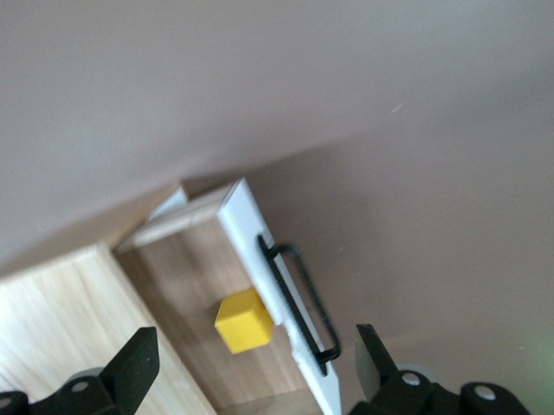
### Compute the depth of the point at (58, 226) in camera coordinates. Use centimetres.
58 centimetres

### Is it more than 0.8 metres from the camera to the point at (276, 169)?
no

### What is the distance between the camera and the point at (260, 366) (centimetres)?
47 centimetres

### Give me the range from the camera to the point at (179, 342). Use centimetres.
46 centimetres

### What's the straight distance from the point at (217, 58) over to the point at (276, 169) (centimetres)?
17 centimetres

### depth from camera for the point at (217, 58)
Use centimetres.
45 centimetres

